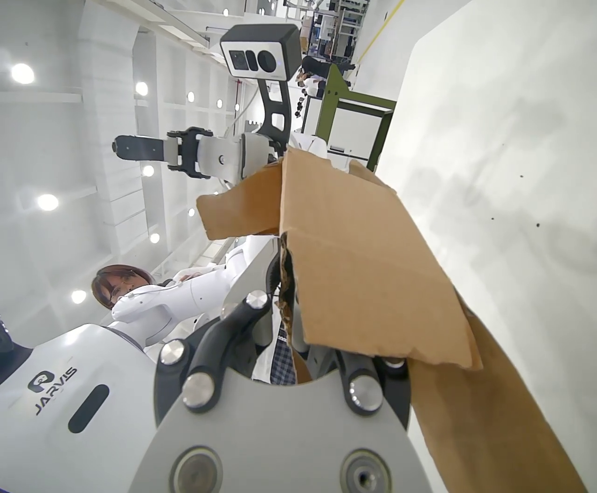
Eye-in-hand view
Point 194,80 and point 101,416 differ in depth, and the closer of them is point 101,416.
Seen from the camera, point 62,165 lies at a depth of 299 cm.
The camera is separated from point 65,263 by 328 cm.
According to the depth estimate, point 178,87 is 422 cm from the camera.
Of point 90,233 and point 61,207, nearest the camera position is point 61,207.
